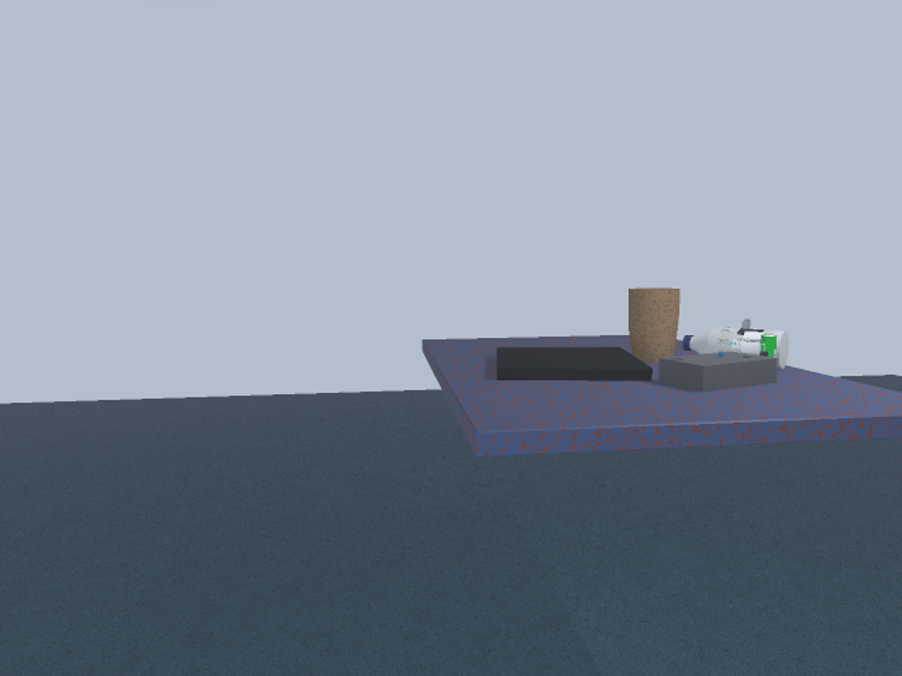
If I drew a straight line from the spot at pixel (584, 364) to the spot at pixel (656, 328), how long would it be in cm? 21
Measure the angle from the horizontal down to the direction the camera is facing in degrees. 7
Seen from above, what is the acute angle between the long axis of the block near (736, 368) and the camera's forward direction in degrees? 64
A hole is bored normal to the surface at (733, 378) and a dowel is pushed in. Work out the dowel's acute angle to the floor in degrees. 0
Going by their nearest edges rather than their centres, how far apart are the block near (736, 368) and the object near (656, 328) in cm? 14
